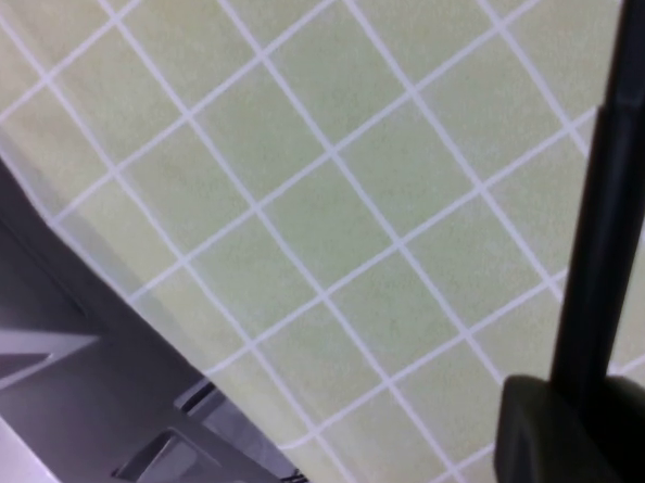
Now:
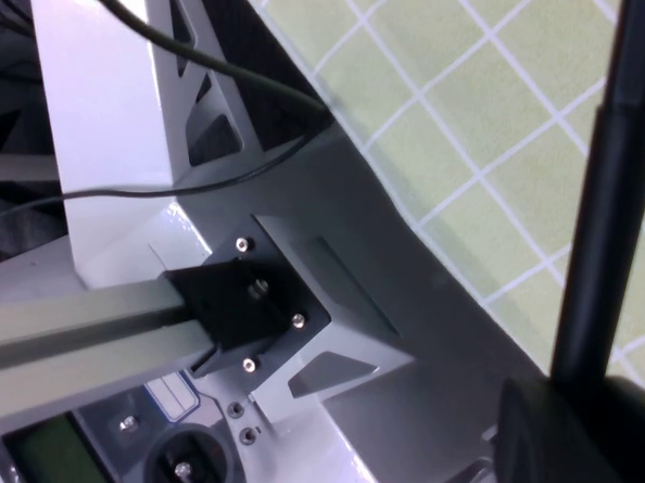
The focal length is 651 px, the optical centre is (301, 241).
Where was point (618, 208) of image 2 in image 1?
on the gripper
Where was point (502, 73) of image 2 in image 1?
[96, 151]
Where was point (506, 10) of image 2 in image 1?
[94, 88]
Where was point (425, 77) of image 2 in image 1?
[17, 149]
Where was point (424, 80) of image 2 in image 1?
[16, 153]
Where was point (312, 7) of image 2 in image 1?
out of view
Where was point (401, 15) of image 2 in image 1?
out of view
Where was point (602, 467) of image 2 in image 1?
on the gripper
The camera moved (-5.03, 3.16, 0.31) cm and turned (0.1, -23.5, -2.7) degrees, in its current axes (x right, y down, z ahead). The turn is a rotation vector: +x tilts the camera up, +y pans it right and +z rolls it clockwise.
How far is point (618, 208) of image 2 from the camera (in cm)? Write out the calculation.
Same point in image 1: it moves with the camera, so can't triangulate
Depth ≈ 8.8 cm
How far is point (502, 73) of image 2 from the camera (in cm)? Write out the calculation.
Same point in image 1: (96, 151)
Lens distortion: small
Without the rotation = (96, 151) rotated by (-0.1, 23.5, 2.7) degrees = (374, 153)
Shift in x = 374 - 502 = -128 px
Pixels from centre = 374 - 301 = 73 px
Depth = (focal length · move right - pixels from centre · move ahead) / shift = (651 · (-5.03) - 73 · 0.31) / (-128) = (-3274.53 - 22.63) / (-128) = -3297.16 / (-128) = 25.8 cm
